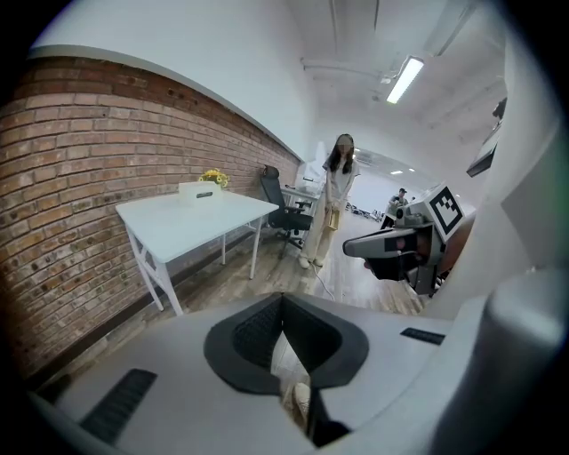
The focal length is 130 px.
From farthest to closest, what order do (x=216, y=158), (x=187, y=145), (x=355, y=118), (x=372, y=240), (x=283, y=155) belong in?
1. (x=355, y=118)
2. (x=283, y=155)
3. (x=216, y=158)
4. (x=187, y=145)
5. (x=372, y=240)

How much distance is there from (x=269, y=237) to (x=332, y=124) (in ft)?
10.61

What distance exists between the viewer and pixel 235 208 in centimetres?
70.3

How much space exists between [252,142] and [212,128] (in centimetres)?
59.0

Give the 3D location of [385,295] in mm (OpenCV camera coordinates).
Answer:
(1307, 851, 1354)

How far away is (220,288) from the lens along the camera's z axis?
104.8 cm

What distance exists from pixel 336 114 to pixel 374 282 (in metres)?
3.79

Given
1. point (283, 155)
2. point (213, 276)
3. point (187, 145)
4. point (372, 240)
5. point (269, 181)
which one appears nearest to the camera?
point (372, 240)

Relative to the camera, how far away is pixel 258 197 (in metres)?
1.89

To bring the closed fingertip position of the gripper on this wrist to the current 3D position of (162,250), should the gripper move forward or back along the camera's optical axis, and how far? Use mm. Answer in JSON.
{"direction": "forward", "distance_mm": 164}

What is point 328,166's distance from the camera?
4.294 ft

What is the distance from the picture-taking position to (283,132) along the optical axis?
1.58m

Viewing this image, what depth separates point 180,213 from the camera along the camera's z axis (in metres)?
0.49

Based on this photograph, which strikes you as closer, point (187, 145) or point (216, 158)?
point (187, 145)

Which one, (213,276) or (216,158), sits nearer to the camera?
(216,158)

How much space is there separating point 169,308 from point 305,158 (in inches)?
142.74

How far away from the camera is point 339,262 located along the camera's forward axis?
1.89 m

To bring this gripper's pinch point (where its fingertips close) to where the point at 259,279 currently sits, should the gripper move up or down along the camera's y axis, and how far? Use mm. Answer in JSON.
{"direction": "down", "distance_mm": 449}

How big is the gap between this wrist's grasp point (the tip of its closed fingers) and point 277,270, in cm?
140.9

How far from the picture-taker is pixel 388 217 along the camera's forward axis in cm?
332.7

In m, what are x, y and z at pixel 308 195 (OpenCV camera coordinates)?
(0.416, -0.521, 2.063)

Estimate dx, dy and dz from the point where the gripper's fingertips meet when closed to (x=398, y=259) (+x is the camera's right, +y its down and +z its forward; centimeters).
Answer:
(17.7, -0.4, 6.1)

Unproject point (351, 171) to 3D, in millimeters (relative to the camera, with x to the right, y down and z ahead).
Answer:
(712, -588, 1234)

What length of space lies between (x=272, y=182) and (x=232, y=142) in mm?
790

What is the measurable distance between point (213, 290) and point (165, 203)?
0.80m

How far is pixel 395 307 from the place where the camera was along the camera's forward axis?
1166mm

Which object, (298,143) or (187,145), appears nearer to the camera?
(187,145)
